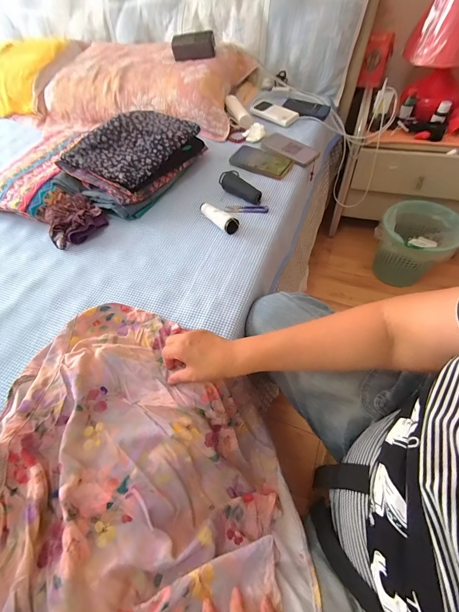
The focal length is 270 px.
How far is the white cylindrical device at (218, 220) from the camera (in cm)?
60.7
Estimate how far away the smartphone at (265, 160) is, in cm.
73.9
